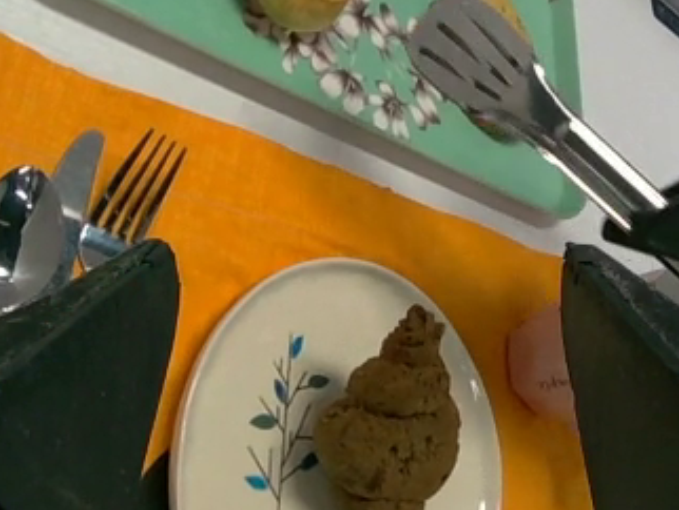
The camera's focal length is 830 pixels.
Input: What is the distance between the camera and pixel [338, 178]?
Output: It's roughly 454 mm from the lens.
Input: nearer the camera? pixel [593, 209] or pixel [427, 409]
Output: Pixel [427, 409] is closer.
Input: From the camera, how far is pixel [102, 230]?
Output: 357 mm or so.
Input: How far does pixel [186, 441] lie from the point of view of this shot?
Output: Maybe 355 mm.
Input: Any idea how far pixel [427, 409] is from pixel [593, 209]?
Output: Somewhere around 338 mm.
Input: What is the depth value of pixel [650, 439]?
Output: Pixel [650, 439] sits about 96 mm away.
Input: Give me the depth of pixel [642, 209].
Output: I'd estimate 378 mm.
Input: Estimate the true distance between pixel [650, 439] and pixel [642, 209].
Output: The distance is about 304 mm.
